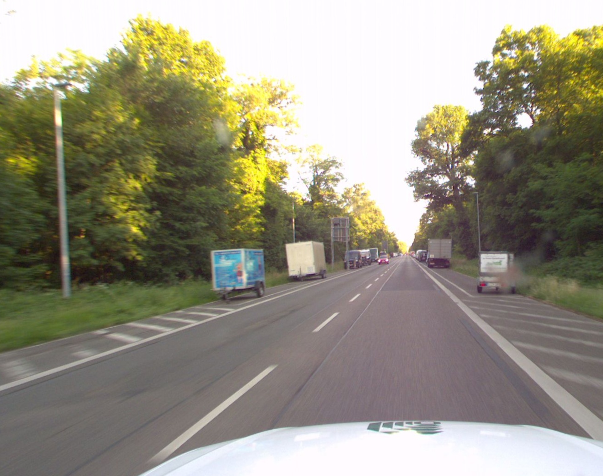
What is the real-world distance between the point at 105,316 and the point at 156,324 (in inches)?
89.5

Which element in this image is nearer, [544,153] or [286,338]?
[286,338]

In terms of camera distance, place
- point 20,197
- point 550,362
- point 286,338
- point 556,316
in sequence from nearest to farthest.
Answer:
1. point 550,362
2. point 286,338
3. point 556,316
4. point 20,197

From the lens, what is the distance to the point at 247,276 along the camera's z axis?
63.1 ft

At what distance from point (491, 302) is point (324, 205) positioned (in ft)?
221

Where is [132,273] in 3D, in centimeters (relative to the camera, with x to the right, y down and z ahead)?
(-914, 204, 2817)

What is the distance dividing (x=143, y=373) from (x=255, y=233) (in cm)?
3243

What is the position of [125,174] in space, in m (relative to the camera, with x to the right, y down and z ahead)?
(-8.56, -3.15, 25.54)

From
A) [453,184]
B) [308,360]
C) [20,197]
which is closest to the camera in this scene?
[308,360]

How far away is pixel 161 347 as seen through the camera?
9.19 meters

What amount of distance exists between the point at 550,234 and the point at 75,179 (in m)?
29.7

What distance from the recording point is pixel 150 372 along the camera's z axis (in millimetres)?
7038

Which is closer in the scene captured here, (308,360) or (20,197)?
(308,360)

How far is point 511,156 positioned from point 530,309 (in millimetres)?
26093

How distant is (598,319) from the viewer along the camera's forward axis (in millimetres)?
9123

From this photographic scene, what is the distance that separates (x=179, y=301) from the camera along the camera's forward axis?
17.8 meters

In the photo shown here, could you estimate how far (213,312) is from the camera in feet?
50.0

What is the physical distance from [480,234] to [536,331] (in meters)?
44.6

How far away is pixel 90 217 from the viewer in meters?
23.0

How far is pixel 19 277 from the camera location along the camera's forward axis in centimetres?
2101

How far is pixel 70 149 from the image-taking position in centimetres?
2457

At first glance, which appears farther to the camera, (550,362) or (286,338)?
(286,338)

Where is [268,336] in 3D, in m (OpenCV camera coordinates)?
(-0.58, 1.98, 9.43)
